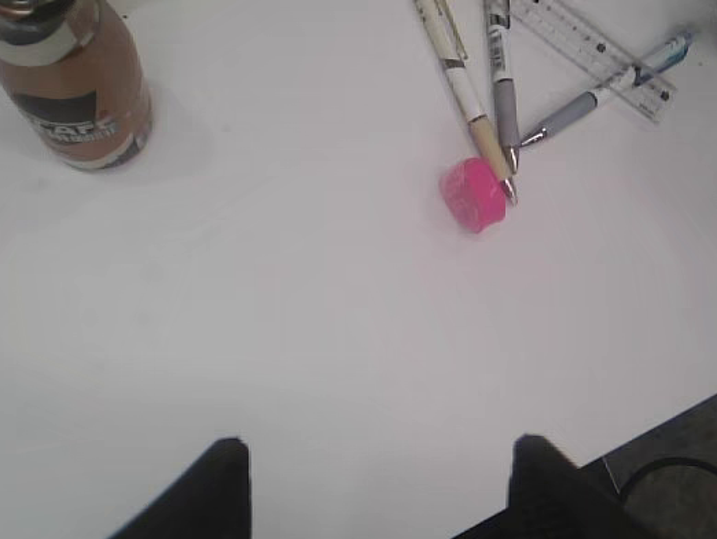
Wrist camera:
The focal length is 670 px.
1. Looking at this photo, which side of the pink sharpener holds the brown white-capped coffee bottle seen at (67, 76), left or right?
Left
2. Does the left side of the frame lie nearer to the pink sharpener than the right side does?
No
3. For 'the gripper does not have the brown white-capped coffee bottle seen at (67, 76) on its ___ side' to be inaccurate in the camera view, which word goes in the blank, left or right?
Left
